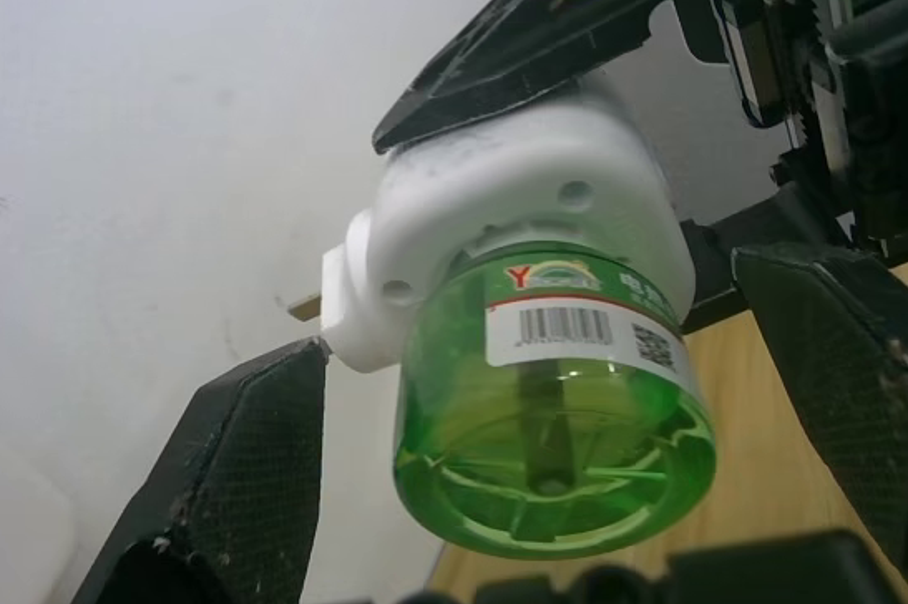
Tell me the width of the green liquid bottle at x=570, y=457 in the real world.
Answer:
Approx. 0.042 metres.
What depth does the camera see the green liquid bottle at x=570, y=457 at?
Answer:
Approx. 0.090 metres.
